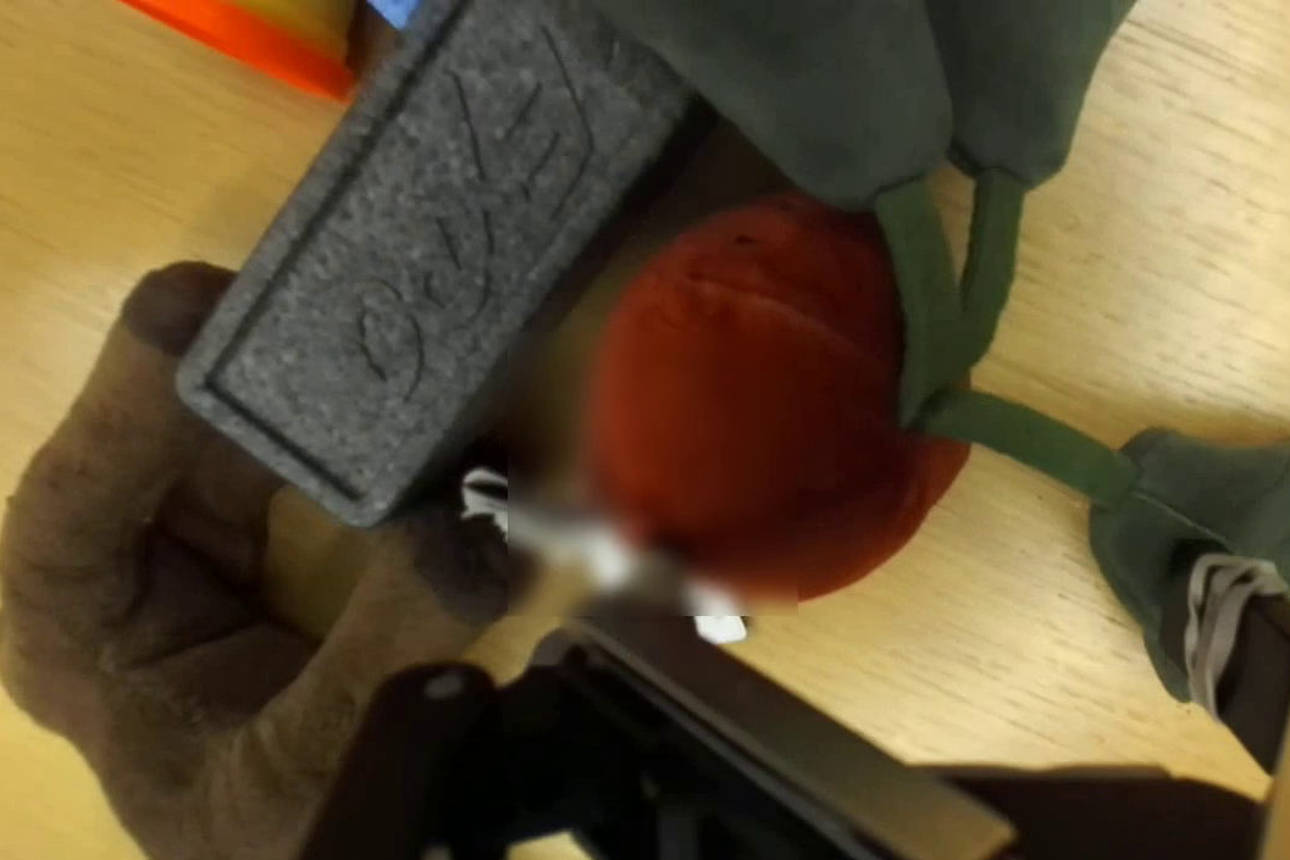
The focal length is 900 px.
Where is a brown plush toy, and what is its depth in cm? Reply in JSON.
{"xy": [110, 609], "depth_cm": 19.8}
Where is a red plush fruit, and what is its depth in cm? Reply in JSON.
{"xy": [758, 401], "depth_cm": 14.2}
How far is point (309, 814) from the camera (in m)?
0.191
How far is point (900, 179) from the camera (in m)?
0.142
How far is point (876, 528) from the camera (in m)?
0.151
